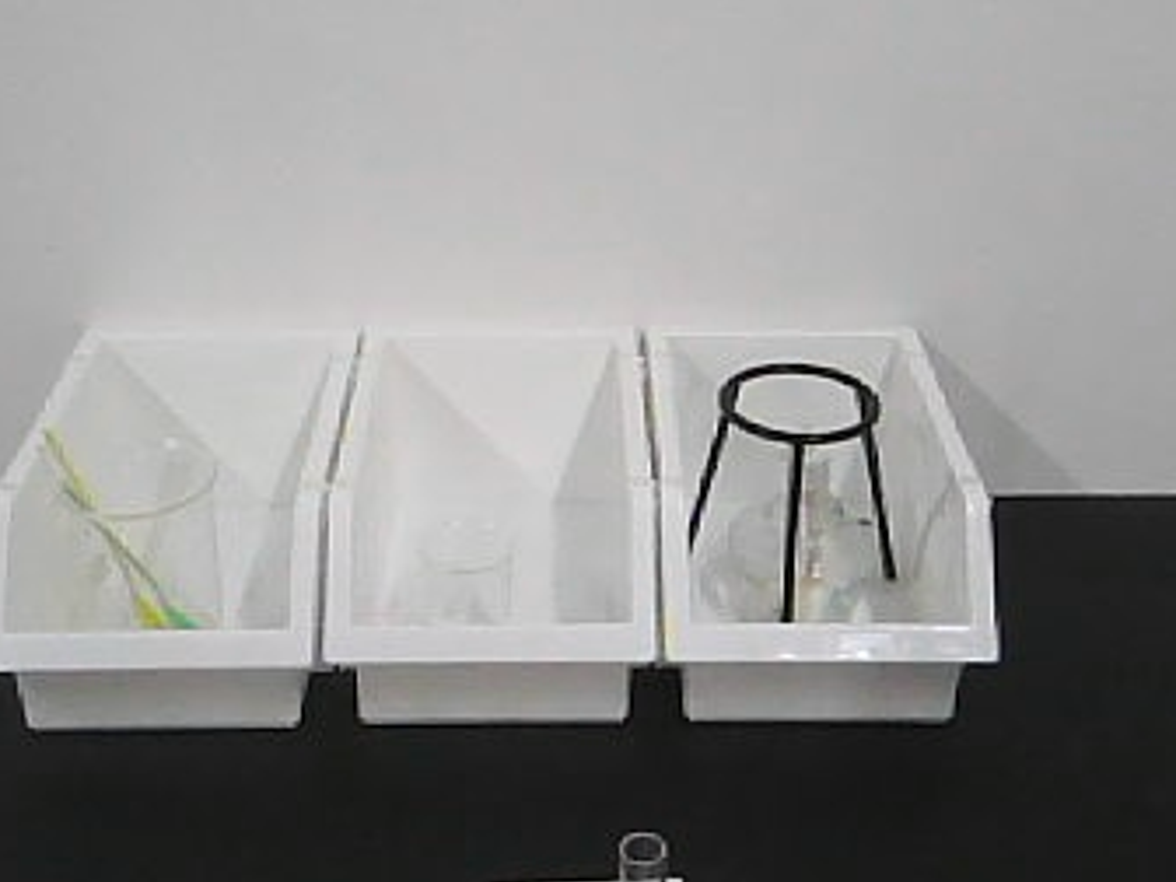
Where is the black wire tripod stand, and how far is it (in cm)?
(799, 400), 98.1 cm
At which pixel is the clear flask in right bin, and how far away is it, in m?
(806, 551), 0.898 m
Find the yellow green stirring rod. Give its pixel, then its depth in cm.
(152, 593), 90.3 cm
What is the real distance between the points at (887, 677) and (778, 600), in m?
0.093
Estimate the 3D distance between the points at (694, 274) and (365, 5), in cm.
23.5
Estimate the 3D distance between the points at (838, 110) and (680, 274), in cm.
12.7
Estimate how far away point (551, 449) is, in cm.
100.2
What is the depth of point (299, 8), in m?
0.901
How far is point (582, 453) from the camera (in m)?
1.000
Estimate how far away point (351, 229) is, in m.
0.957
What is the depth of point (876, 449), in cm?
98.3
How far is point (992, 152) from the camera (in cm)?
93.5
